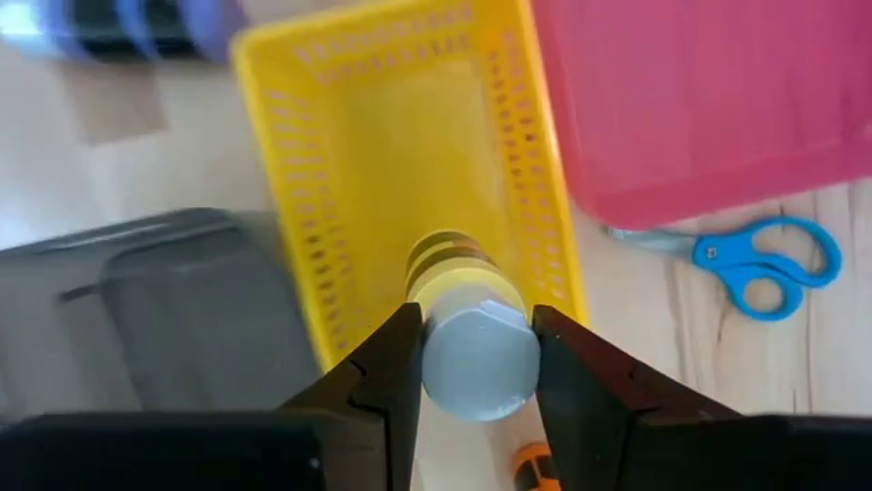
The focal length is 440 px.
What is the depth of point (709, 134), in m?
0.227
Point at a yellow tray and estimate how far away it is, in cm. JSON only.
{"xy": [395, 86], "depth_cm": 22.3}
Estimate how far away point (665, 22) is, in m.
0.219
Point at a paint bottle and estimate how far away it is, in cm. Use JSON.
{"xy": [111, 32], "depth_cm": 19.2}
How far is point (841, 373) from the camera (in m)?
0.248
